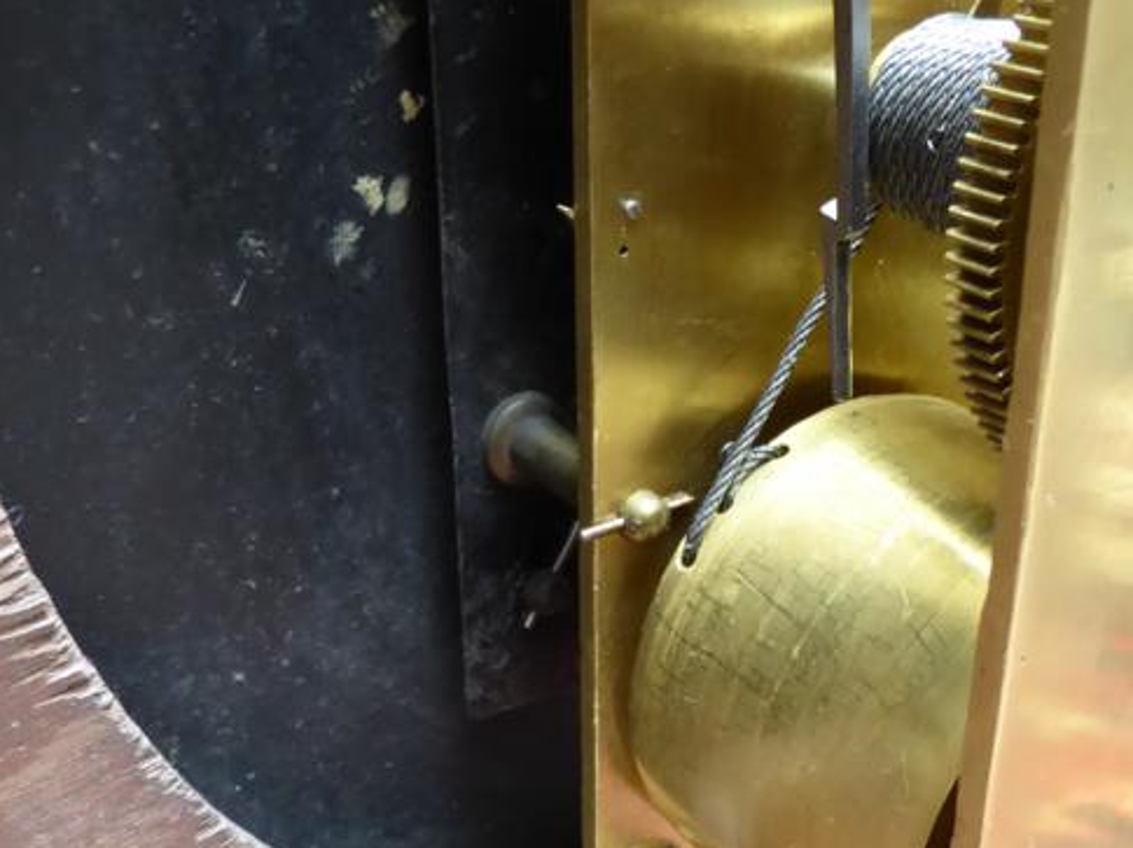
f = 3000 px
The toothed gear wheel at pixel column 996, row 216 from pixel column 279, row 169, distance? Roughly is fine.
Answer: From the toothed gear wheel at pixel column 996, row 216 to pixel column 279, row 169 it is 0.07 meters.
Give me the range from the camera to the toothed gear wheel at pixel column 996, row 216. Roughly is fine.
Answer: The distance from the camera to the toothed gear wheel at pixel column 996, row 216 is 0.27 meters.
Range to pixel column 206, row 386? Roughly is fine.
Answer: Pixel column 206, row 386 has a depth from the camera of 0.30 meters.
